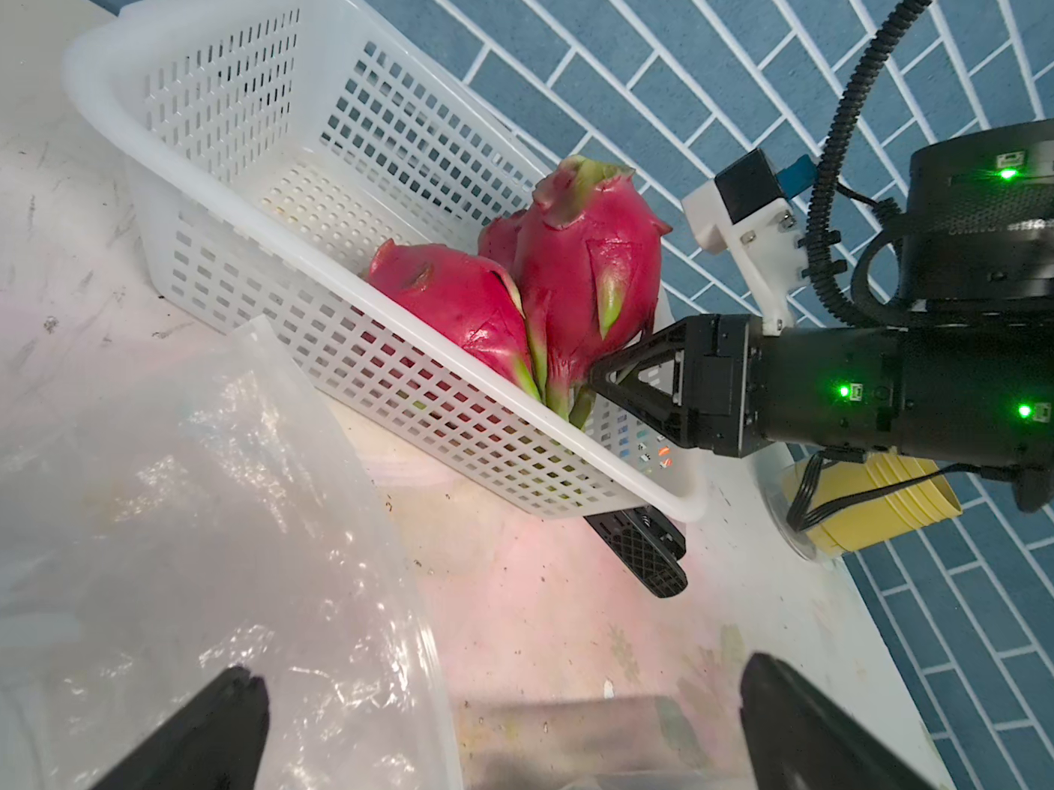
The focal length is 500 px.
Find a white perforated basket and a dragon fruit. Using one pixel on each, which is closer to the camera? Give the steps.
White perforated basket: pixel (301, 138), depth ~ 38.2 cm
Dragon fruit: pixel (591, 250), depth ~ 27.3 cm
Comparison: 27.3 < 38.2
Closer: dragon fruit
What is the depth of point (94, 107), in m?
0.176
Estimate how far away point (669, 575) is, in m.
0.375
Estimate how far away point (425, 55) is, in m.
0.378
